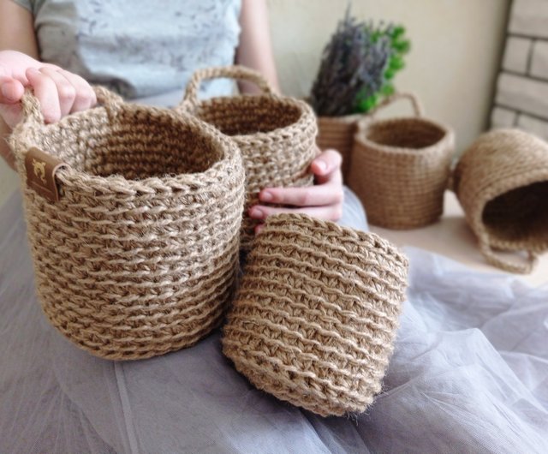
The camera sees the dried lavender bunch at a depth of 117 cm.
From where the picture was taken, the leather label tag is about 54 cm away.
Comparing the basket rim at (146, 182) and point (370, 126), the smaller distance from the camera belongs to the basket rim at (146, 182).
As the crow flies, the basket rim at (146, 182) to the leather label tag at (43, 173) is 7 cm.
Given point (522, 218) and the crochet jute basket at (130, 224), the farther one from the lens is point (522, 218).
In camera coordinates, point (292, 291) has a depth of 59 cm.
